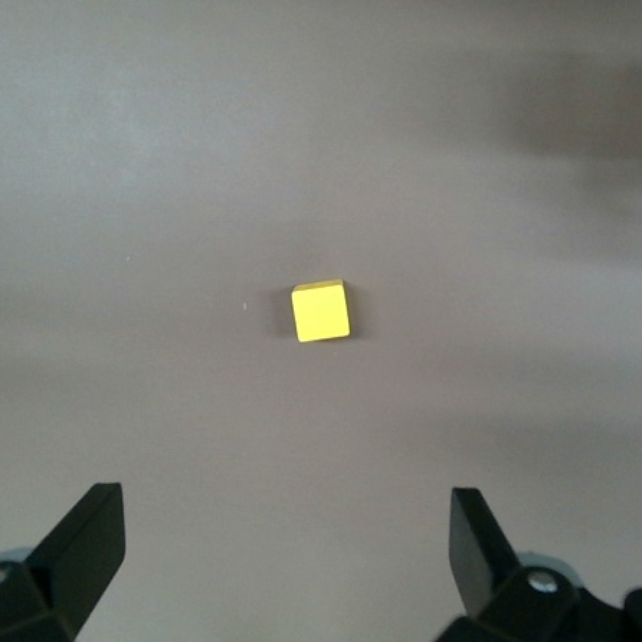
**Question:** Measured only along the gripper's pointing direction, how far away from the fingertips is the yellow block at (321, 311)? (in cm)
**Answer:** Only counting the approach direction, the yellow block at (321, 311) is forward of the fingertip plane by 36.2 cm.

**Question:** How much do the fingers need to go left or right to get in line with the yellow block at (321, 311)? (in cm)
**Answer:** Relative to the jaws, the side-to-side position of the yellow block at (321, 311) is 0.7 cm to the right.

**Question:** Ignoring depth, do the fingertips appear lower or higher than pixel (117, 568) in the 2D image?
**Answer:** In the 2D image, the fingertips appear higher than pixel (117, 568).

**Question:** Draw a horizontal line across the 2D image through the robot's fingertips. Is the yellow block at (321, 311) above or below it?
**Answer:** In the 2D image, the yellow block at (321, 311) is above the robot's fingertips.

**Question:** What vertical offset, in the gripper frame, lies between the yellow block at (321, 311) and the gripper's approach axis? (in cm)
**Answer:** In the gripper's frame, the yellow block at (321, 311) sits relative to its pointing line, up or down, at 0.6 cm up.

